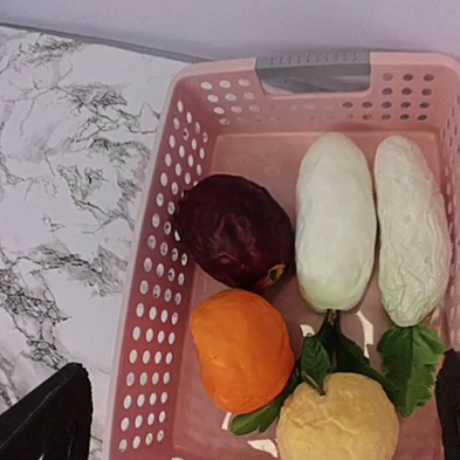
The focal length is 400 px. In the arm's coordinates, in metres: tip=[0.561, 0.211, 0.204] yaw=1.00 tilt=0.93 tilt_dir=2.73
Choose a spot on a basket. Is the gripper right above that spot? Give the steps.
Basket: pixel (237, 118)
Going straight down, the gripper lands at: (309, 377)
Error right in the picture ≈ -0.051 m
Error up in the picture ≈ 0.200 m
Picture right, in the arm's axes = (cos(yaw), sin(yaw)) = (cos(1.00), sin(1.00)) = (0.540, 0.841)
Picture up, in the arm's axes = (-sin(yaw), cos(yaw)) = (-0.841, 0.540)
Move = error right × picture right + error up × picture up = -0.051 × (0.540, 0.841) + 0.200 × (-0.841, 0.540) = (-0.196, 0.065) m
Goal = tip + move = (0.561, 0.211) + (-0.196, 0.065) = (0.365, 0.276) m
Length of the move = √((-0.196)² + 0.065²) = 0.206 m
Lined up (within 0.02 m)? 0.206 ≥ 0.02, so no
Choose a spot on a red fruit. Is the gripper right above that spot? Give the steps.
Red fruit: pixel (234, 228)
Going straight down, the gripper lands at: (309, 377)
Error right in the picture ≈ -0.042 m
Error up in the picture ≈ 0.092 m
Picture right, in the arm's axes = (cos(yaw), sin(yaw)) = (cos(1.00), sin(1.00)) = (0.540, 0.841)
Picture up, in the arm's axes = (-sin(yaw), cos(yaw)) = (-0.841, 0.540)
Move = error right × picture right + error up × picture up = -0.042 × (0.540, 0.841) + 0.092 × (-0.841, 0.540) = (-0.100, 0.014) m
Goal = tip + move = (0.561, 0.211) + (-0.100, 0.014) = (0.461, 0.225) m
Length of the move = √((-0.100)² + 0.014²) = 0.101 m
Lined up (within 0.02 m)? 0.101 ≥ 0.02, so no
